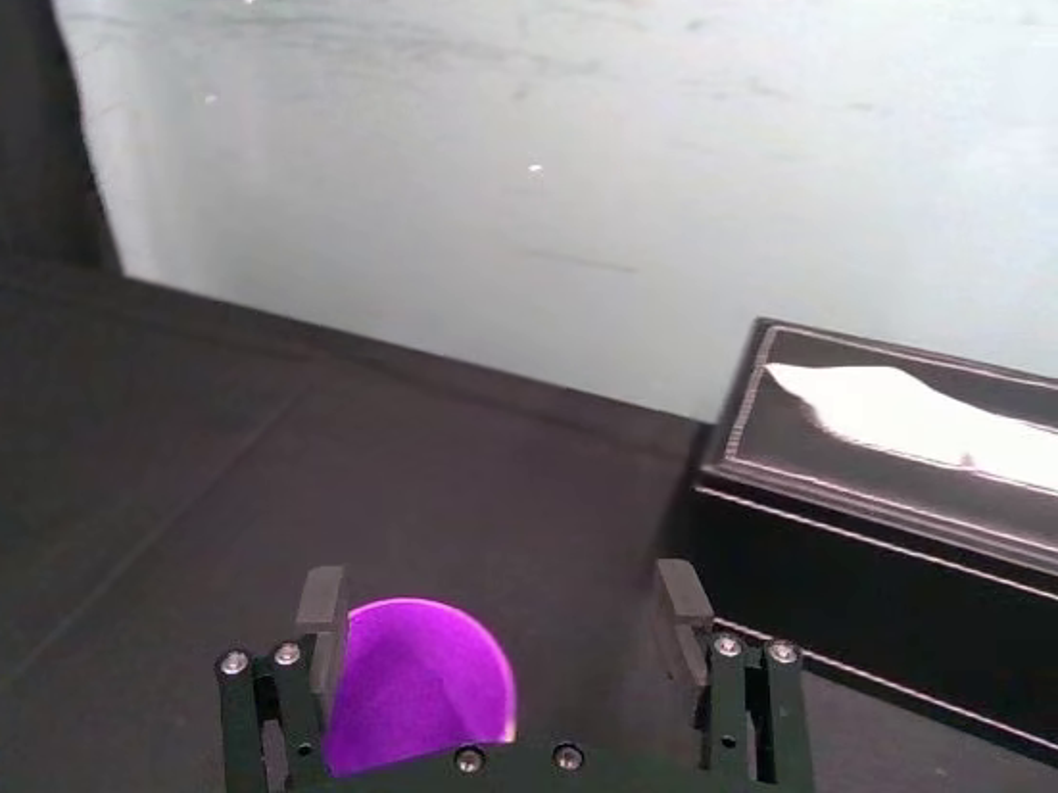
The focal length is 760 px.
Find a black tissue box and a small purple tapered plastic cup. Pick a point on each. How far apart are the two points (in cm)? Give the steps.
Black tissue box: at (876, 528), depth ~ 27.2 cm
Small purple tapered plastic cup: at (429, 686), depth ~ 25.1 cm
Gap in the image plane ~ 16.8 cm
Depth gap = 27.2 - 25.1 = 2.1 cm
Total distance = sqrt(gap in the image plane**2 + depth gap**2) = sqrt(16.8**2 + 2.1**2) = 16.9 cm
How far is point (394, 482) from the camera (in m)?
0.430
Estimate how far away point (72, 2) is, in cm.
84.8
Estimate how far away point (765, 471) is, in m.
0.293
